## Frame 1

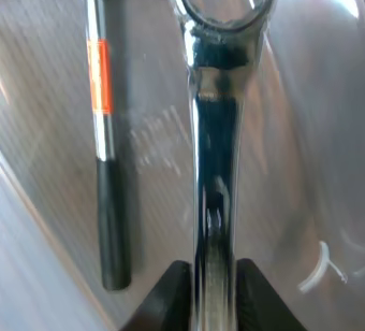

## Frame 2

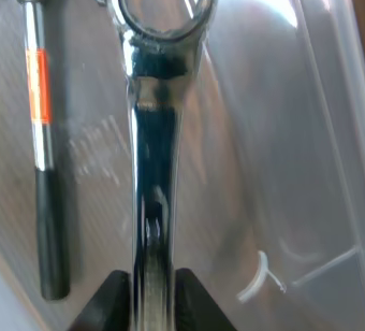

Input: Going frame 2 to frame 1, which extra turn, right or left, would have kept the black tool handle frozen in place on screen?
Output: Right.
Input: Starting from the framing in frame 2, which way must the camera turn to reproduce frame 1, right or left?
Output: Left.
